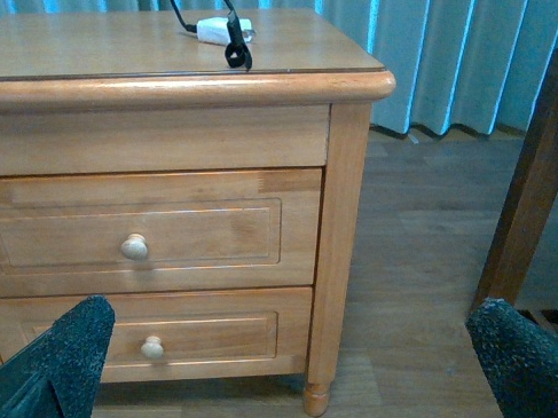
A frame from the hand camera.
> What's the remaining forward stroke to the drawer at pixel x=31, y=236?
approximately 316 millimeters
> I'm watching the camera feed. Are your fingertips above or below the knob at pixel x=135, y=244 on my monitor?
below
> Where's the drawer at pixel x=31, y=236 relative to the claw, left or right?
left
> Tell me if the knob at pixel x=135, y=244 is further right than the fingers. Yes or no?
no
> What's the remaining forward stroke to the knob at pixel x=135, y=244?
approximately 303 millimeters
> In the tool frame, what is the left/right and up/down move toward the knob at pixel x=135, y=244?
left 119 millimeters and down 193 millimeters
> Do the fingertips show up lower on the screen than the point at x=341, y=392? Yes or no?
no
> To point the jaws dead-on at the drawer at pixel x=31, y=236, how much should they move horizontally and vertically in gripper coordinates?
left 230 millimeters and down 192 millimeters
